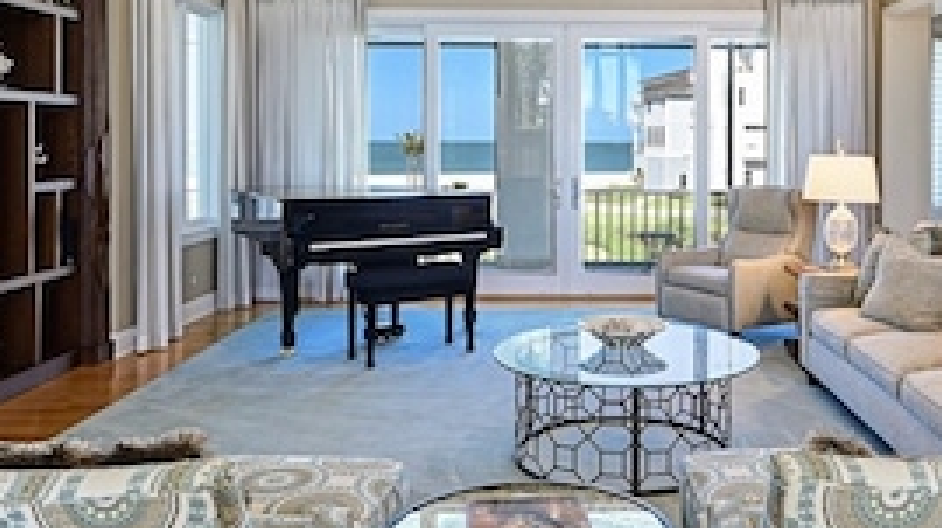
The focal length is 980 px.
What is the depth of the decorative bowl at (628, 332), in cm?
419.1
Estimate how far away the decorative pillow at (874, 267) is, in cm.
500.2
